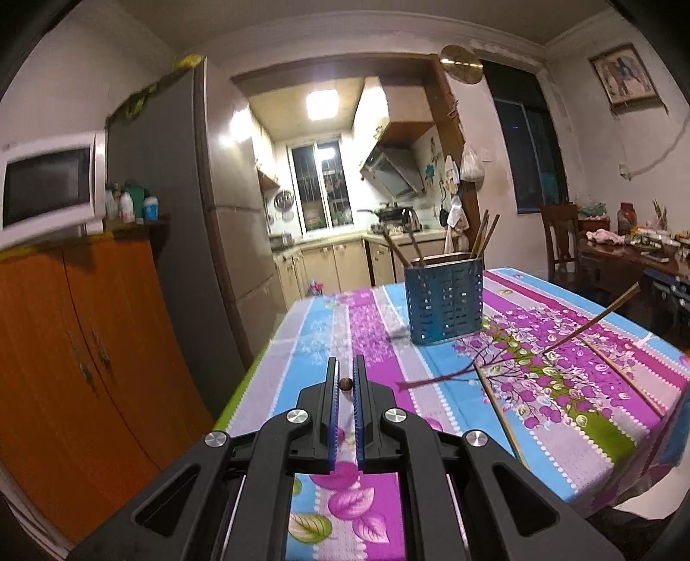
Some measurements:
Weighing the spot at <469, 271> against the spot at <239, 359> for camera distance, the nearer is the spot at <469, 271>.
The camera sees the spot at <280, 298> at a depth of one hundred forty-one centimetres.
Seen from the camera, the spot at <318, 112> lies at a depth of two hundred fifty-seven centimetres.
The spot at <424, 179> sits two hundred twenty-six centimetres from the camera.
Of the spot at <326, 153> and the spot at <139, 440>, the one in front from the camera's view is the spot at <139, 440>.
